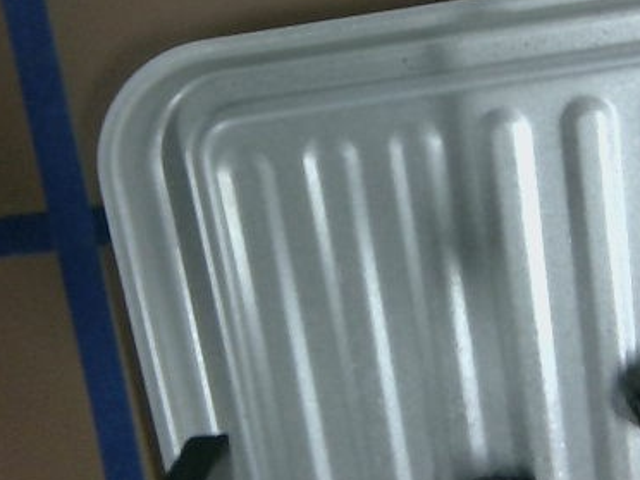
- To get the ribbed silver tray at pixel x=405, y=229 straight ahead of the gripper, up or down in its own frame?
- up
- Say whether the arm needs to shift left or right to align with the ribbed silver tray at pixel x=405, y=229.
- left
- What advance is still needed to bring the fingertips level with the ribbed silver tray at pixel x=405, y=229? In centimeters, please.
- around 3.5 cm
